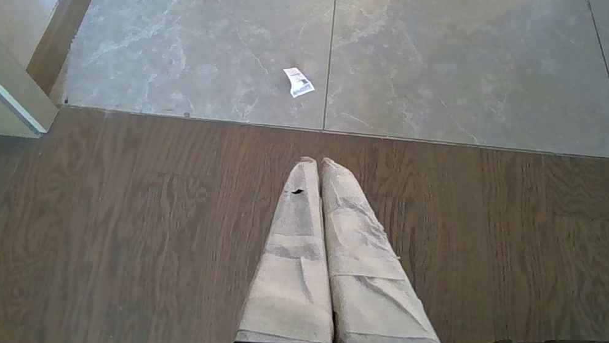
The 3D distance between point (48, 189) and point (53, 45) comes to 337 millimeters.
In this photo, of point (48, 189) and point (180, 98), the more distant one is point (180, 98).
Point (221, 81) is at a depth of 906 millimeters.
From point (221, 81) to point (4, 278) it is 576 millimeters.
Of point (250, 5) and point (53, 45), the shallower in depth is point (53, 45).
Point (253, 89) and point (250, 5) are 267 millimeters apart.
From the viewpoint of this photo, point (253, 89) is 898 millimeters away.
